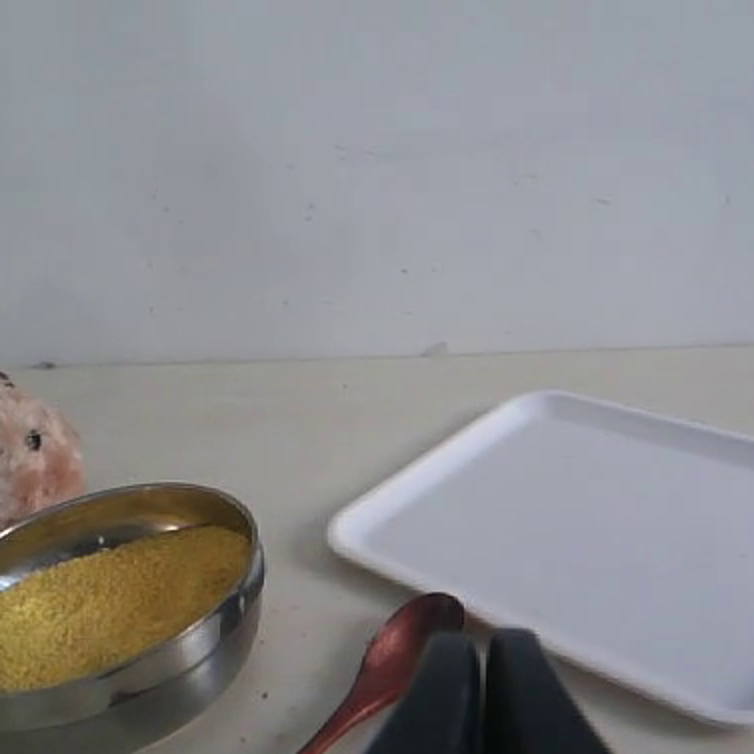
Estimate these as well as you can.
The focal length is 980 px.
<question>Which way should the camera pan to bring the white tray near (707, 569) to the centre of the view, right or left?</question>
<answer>Right.</answer>
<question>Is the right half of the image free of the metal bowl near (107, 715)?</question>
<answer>Yes.</answer>
